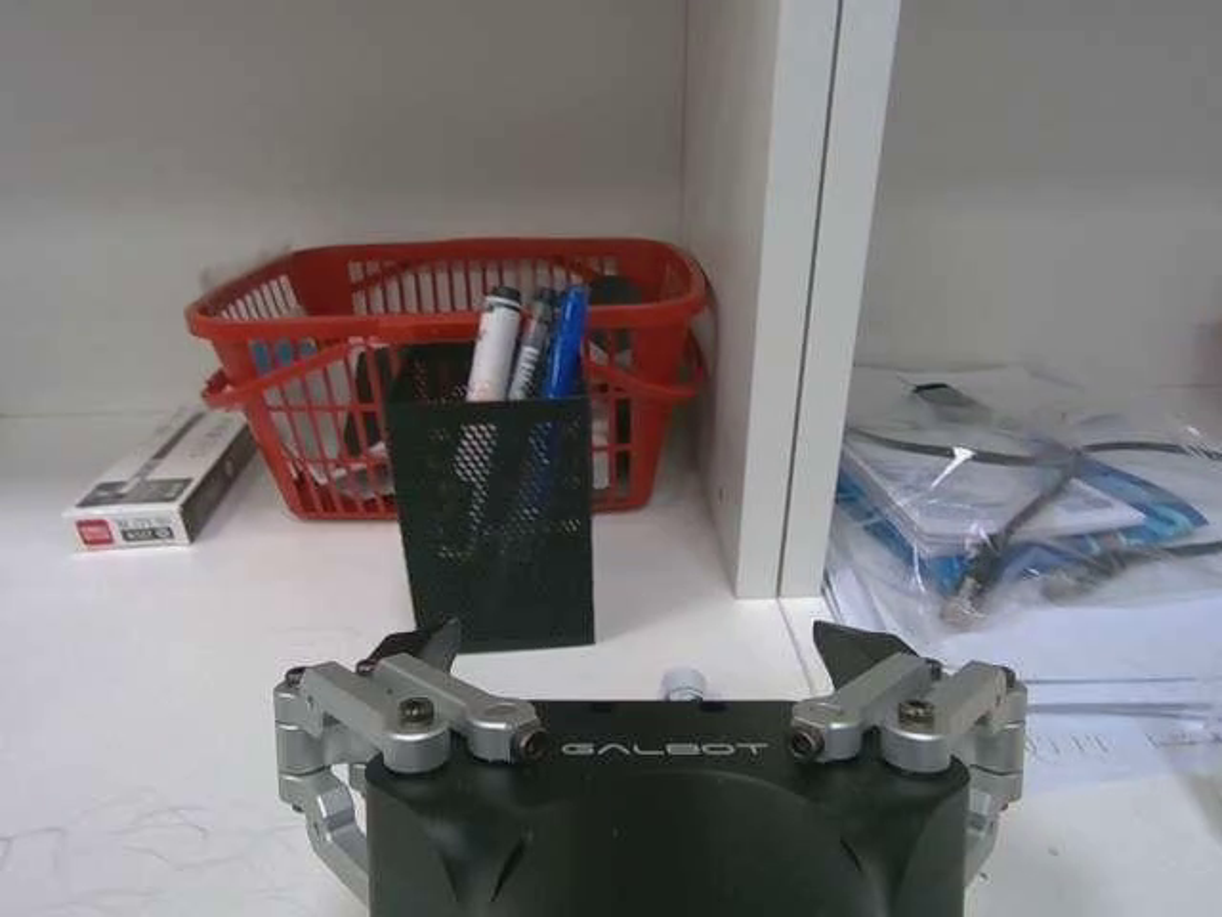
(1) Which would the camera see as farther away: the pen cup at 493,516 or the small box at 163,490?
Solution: small box
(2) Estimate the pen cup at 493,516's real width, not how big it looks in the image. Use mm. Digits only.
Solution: 70
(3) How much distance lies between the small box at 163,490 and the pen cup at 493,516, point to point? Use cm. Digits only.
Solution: 21.7
